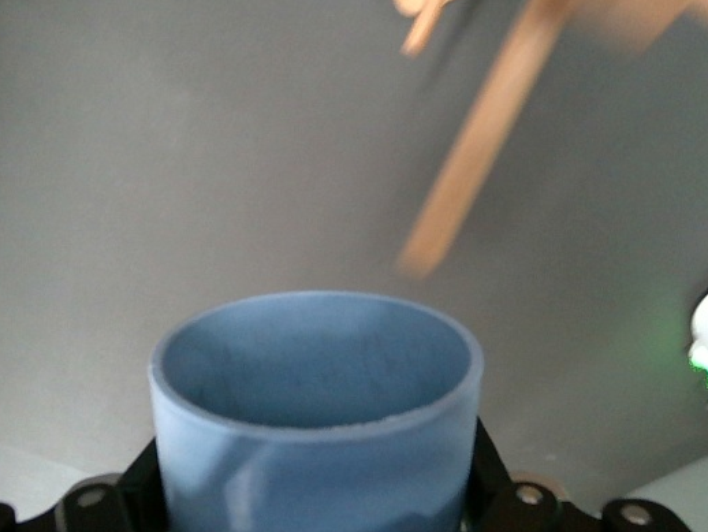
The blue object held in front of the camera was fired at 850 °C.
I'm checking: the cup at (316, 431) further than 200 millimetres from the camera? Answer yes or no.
No
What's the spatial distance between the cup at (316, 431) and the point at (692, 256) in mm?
570 millimetres
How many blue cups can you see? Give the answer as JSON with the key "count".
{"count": 1}
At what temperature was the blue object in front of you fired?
It was fired at 850 °C.
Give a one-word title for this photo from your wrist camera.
Cup
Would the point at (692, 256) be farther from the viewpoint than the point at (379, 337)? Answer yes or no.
Yes
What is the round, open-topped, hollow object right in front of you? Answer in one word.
Cup
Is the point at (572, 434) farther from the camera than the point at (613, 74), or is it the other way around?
The point at (572, 434)
